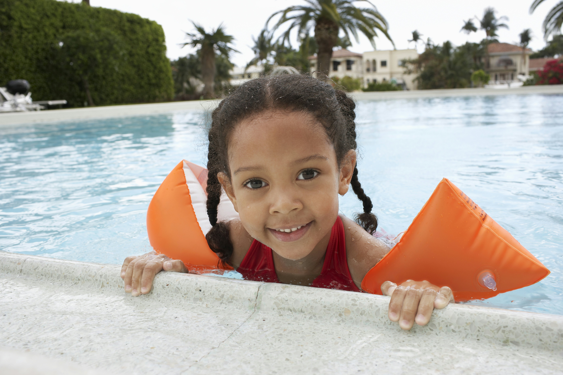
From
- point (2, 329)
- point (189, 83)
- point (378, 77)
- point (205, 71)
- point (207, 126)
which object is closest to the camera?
point (2, 329)

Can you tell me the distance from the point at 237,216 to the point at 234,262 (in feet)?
1.72

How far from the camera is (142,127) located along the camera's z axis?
1184 centimetres

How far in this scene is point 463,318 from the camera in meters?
1.18

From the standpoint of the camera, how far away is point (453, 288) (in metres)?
1.79

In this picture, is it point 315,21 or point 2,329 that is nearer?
point 2,329

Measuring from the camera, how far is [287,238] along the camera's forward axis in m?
1.65

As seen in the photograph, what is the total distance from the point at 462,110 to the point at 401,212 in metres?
10.8

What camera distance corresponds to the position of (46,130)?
1107 centimetres

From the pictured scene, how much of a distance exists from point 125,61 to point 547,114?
16.7 m

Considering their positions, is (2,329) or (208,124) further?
(208,124)

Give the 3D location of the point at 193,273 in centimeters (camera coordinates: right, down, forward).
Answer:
(-42, 41, 208)

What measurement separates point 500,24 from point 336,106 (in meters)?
64.1

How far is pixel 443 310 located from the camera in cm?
122

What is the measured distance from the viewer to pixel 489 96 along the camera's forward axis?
63.1 ft

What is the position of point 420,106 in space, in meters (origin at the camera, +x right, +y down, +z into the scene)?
(5.12, -2.99, 16.11)

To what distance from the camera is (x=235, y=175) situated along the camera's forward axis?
1712mm

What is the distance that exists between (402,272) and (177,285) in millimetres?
903

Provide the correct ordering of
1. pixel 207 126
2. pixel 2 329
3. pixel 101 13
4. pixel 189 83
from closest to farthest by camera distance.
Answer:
pixel 2 329
pixel 207 126
pixel 101 13
pixel 189 83

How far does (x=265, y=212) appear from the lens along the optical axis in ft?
5.32

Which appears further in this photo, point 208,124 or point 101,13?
point 101,13

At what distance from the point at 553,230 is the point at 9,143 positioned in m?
9.61

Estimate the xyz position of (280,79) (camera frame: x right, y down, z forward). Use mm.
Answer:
(-4, -455, 1857)
